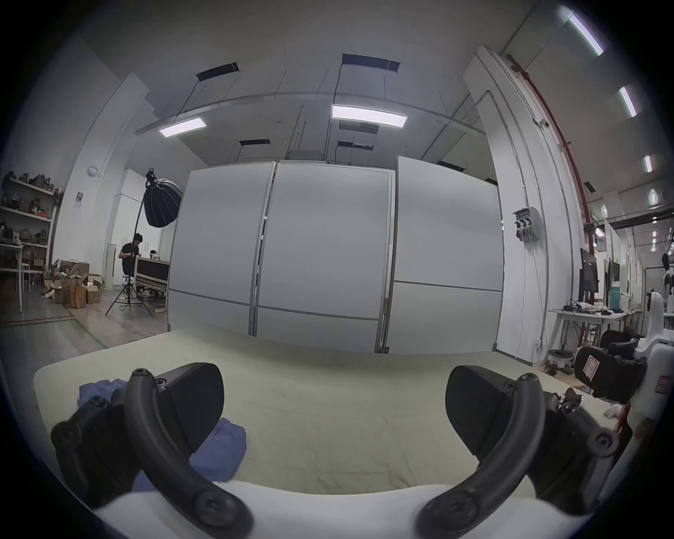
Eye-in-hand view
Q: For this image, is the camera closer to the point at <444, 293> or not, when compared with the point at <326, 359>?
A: No.
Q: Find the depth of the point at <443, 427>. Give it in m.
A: 0.40m.
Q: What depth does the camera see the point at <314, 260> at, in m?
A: 1.50m.
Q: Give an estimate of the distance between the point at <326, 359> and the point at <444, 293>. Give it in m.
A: 1.12m.
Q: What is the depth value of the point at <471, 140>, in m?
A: 4.38m.
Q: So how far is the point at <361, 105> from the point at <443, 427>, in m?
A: 4.75m.
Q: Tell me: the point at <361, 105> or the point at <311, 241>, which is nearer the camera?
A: The point at <311, 241>.
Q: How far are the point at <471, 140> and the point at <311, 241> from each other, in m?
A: 6.45m.
